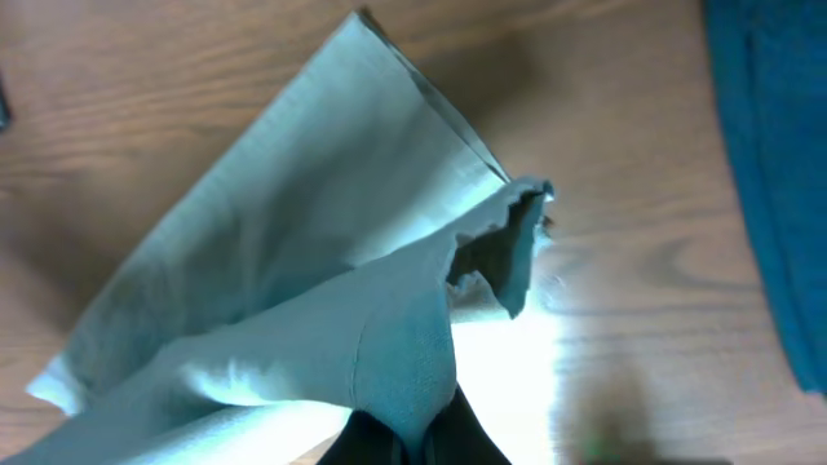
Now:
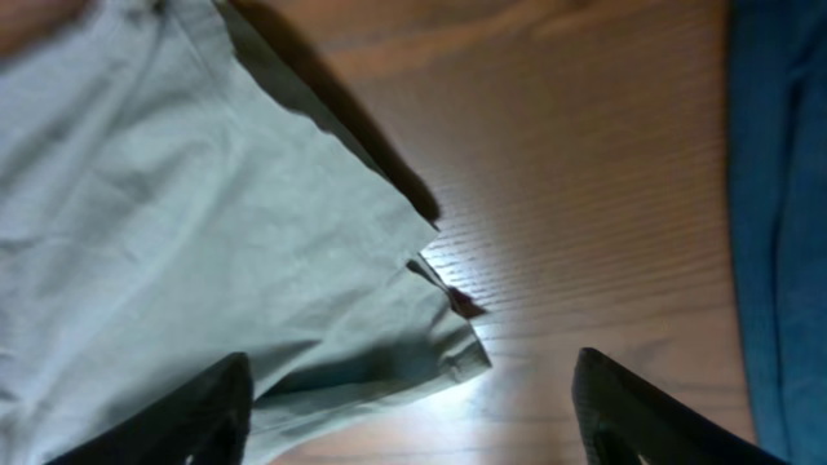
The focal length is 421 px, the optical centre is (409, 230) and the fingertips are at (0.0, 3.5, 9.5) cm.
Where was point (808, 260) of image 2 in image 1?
[787, 162]
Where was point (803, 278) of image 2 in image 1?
[788, 179]
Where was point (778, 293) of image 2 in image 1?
[771, 197]
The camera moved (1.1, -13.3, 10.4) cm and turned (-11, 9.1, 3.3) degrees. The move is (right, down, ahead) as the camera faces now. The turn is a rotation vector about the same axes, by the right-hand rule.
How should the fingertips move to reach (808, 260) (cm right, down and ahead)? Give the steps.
Match in image 1: (787, 162)
Lens distortion: small
With the camera's turn undone = (787, 162) rotated by (11, -9.1, -3.3) degrees = (690, 70)
Shift in y = 70 − 260 = -190 px
Pixels from centre = 70 − 230 = -160 px
Depth = (focal length × move down − pixels from centre × move ahead) / shift = (421 × (-13.3) − (-160) × 10.4) / (-190) = (-5599.3 − (-1664)) / (-190) = -3935.3 / (-190) = 20.7 cm
Right of the camera ≈ 19.9 cm
Down from the camera ≈ 1.5 cm
From the fingertips = (right, down, depth) − fingertips = (19.9, 1.5, 20.7) − (0.0, 3.5, 9.5) = (19.9, -2.0, 11.2) cm
Between the fingers? no
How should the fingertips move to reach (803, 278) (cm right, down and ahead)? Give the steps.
Match in image 1: (788, 179)
Lens distortion: small
With the camera's turn undone = (788, 179) rotated by (11, -9.1, -3.3) degrees = (689, 86)
Shift in y = 86 − 278 = -192 px
Pixels from centre = 86 − 230 = -144 px
Depth = (focal length × move down − pixels from centre × move ahead) / shift = (421 × (-13.3) − (-144) × 10.4) / (-192) = (-5599.3 − (-1497.6)) / (-192) = -4101.7 / (-192) = 21.4 cm
Right of the camera ≈ 20.3 cm
Down from the camera ≈ 2.5 cm
From the fingertips = (right, down, depth) − fingertips = (20.3, 2.5, 21.4) − (0.0, 3.5, 9.5) = (20.3, -1.0, 11.9) cm
Between the fingers? no
